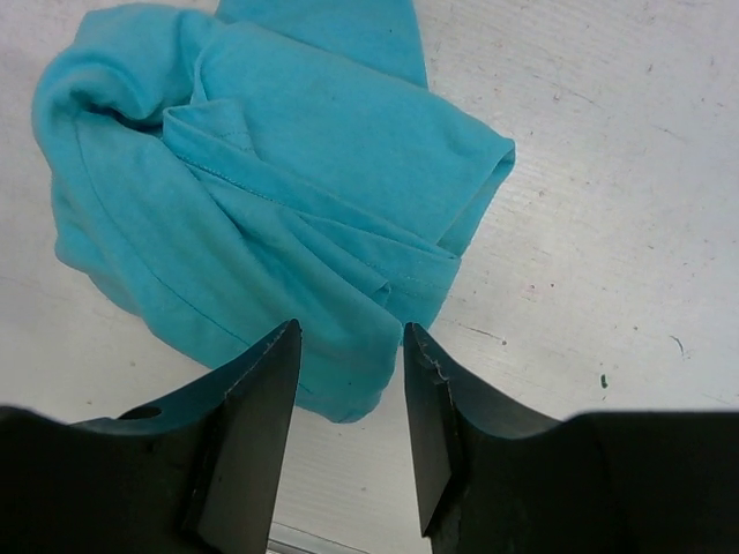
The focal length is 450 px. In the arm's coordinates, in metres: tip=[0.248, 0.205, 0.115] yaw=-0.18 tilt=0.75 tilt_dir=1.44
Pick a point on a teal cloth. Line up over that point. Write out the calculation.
Teal cloth: pixel (258, 161)
Going straight down, the gripper lands at: (356, 317)
Offset right in the picture ≈ -0.038 m
Offset up in the picture ≈ 0.059 m
Picture right, in the arm's axes = (cos(yaw), sin(yaw)) = (cos(-0.18), sin(-0.18)) = (0.984, -0.179)
Picture up, in the arm's axes = (-sin(yaw), cos(yaw)) = (0.179, 0.984)
Move = offset right × picture right + offset up × picture up = -0.038 × (0.984, -0.179) + 0.059 × (0.179, 0.984) = (-0.027, 0.065) m
Goal = tip + move = (0.248, 0.205) + (-0.027, 0.065) = (0.221, 0.270) m
Distance to move = √((-0.027)² + 0.065²) = 0.070 m
Lined up before the move (within 0.02 m)? 0.070 ≥ 0.02, so no
